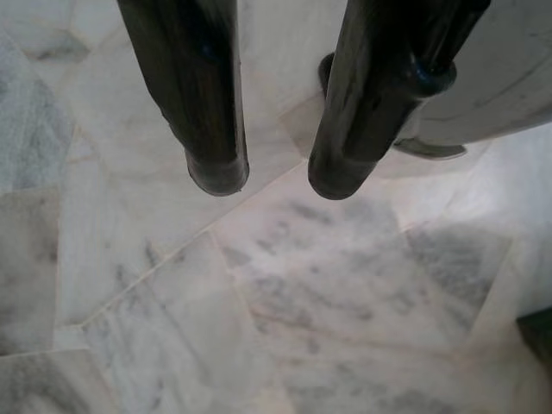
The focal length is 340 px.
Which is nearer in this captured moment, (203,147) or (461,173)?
(203,147)

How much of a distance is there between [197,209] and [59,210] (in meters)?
0.266

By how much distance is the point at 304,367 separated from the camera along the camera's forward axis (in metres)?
0.633

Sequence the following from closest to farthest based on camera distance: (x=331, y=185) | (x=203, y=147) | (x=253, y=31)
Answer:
1. (x=203, y=147)
2. (x=331, y=185)
3. (x=253, y=31)

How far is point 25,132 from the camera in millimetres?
627

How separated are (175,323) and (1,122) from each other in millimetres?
497

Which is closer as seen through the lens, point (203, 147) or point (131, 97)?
point (203, 147)

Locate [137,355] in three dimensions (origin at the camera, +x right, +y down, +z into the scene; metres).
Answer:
(-0.271, 0.289, 0.653)

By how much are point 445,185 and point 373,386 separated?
390mm

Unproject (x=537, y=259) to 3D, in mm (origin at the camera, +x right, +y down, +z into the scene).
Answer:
(457, 92, 592)

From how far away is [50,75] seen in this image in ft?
2.014

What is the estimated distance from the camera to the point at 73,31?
60.3cm

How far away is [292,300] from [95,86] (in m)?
0.530

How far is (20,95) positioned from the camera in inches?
24.43

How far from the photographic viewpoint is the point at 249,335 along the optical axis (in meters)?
0.634

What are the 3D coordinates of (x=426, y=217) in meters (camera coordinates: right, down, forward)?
(0.261, 0.020, 0.596)

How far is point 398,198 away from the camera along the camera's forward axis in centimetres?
59.6

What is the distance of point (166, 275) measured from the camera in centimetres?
63.5

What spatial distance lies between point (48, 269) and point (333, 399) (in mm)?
596

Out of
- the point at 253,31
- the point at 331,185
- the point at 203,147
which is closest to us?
the point at 203,147

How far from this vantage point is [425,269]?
604 millimetres

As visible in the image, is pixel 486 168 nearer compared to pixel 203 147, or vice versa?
pixel 203 147

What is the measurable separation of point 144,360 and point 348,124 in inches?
28.29
